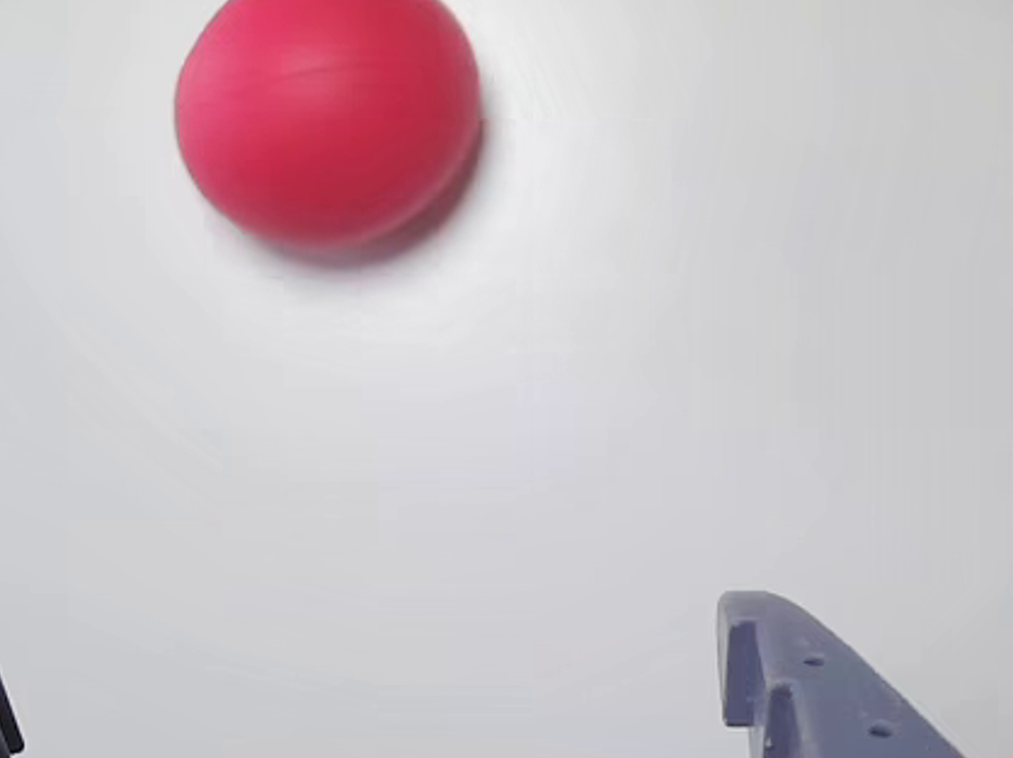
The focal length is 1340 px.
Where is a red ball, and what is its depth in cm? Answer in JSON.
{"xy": [330, 100], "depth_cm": 22.4}
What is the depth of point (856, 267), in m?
0.281
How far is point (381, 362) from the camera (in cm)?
27.7
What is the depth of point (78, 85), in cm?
28.1
